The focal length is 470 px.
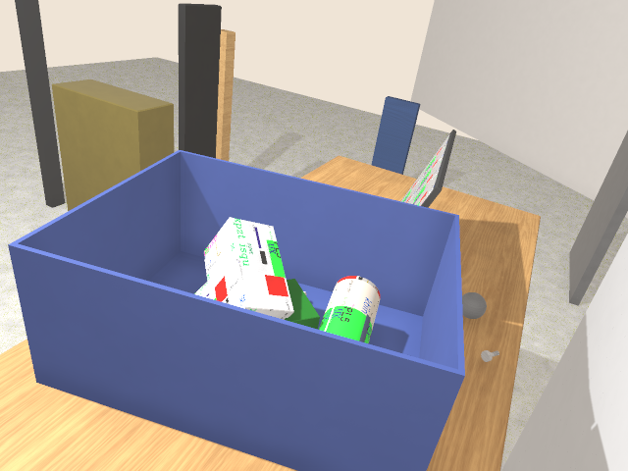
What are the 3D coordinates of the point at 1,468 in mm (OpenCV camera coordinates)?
(-275, 205, 410)

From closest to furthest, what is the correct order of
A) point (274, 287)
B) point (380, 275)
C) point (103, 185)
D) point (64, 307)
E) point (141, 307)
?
point (141, 307) → point (64, 307) → point (274, 287) → point (380, 275) → point (103, 185)

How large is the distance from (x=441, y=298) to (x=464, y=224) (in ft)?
1.62

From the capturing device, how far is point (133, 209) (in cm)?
58.5

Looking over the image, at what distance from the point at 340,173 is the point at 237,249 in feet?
2.16

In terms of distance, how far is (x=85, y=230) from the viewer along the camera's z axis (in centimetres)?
50.3

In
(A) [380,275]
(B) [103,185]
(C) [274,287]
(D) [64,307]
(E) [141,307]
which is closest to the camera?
(E) [141,307]

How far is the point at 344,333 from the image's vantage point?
526mm

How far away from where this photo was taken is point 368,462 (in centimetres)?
41.6

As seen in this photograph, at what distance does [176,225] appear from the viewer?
708 mm

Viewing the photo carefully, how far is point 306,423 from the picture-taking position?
414 mm

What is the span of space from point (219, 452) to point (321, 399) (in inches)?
5.23

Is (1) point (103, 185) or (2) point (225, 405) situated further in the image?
(1) point (103, 185)

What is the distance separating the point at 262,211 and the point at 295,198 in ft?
0.19

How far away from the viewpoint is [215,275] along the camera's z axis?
1.857 ft

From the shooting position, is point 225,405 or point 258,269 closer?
point 225,405

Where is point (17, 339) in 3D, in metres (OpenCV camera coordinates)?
(-1.025, 0.357, 1.609)

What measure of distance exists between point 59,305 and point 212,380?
0.16 metres

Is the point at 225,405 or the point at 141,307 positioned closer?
the point at 141,307

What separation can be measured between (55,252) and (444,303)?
0.41 meters

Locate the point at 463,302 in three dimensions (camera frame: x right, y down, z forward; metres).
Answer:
(0.220, 0.099, 0.686)

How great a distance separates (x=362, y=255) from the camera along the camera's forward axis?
0.66m

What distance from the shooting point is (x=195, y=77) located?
1.79 meters
